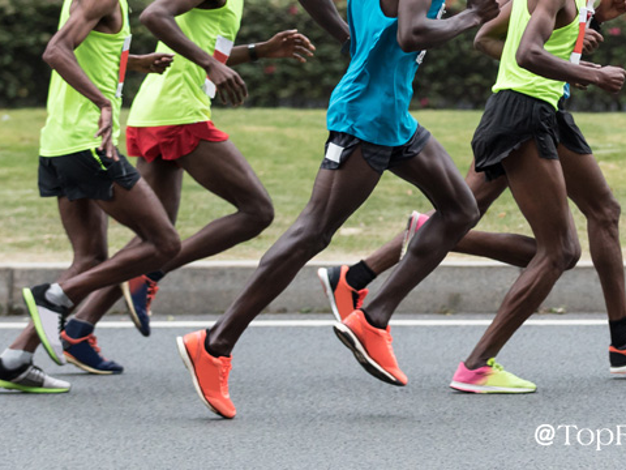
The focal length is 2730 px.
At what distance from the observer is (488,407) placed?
10.8m

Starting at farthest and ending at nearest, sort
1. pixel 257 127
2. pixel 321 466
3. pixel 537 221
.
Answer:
1. pixel 257 127
2. pixel 537 221
3. pixel 321 466

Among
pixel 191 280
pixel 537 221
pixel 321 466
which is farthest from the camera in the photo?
pixel 191 280

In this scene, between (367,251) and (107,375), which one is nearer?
(107,375)

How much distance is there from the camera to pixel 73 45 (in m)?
11.1

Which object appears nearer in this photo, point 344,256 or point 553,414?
point 553,414

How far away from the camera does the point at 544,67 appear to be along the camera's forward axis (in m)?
10.7

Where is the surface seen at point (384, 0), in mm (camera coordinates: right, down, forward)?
(270, -889, 10359)

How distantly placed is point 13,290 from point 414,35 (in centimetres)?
669

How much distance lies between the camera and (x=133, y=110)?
42.4 ft

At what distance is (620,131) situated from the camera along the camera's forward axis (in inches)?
1026

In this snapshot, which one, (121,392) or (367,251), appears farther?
(367,251)

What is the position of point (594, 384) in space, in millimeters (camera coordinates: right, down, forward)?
(1205, 640, 11695)

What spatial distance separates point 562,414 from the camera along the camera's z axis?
10.5 metres

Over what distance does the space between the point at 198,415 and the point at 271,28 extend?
19.5 metres

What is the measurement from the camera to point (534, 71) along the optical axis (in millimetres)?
10805

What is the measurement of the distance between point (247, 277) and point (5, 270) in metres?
1.43

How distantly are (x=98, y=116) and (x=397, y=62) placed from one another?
1.63 metres

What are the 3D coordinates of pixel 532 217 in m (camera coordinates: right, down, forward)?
(0.91, -0.07, 11.27)

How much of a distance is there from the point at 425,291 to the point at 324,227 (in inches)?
222

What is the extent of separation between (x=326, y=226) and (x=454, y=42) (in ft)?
62.8

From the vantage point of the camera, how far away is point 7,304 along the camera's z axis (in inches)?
634

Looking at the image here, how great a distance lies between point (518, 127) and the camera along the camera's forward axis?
11.2 m
